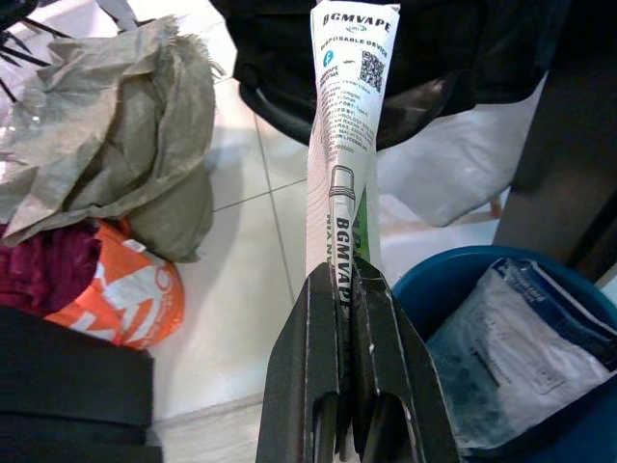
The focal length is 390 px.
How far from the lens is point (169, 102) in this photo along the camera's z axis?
2.881ft

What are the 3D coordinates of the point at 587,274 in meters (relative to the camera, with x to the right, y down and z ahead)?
(0.363, 0.056, 0.520)

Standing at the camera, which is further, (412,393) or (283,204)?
(283,204)

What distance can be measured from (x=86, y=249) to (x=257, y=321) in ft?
1.255

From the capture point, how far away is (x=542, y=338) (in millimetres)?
528

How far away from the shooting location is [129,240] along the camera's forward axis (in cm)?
79.4

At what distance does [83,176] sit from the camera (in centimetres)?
71.5

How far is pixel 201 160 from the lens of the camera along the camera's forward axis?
91.6 cm

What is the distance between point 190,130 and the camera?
906 millimetres

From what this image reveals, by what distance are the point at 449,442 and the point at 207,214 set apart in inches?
41.25

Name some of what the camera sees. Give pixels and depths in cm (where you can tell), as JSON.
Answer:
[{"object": "clear plastic packet", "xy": [522, 333]}, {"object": "long white BGMVAPE pack", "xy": [343, 125], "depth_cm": 11.1}]

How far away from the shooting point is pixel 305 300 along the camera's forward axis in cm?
8.1

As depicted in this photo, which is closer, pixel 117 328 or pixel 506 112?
pixel 506 112

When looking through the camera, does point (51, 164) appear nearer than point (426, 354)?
No

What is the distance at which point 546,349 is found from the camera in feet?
1.737

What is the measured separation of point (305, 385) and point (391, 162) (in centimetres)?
61.5

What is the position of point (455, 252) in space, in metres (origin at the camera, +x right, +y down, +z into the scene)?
(0.201, 0.029, 0.554)

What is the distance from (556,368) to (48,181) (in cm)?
82.9
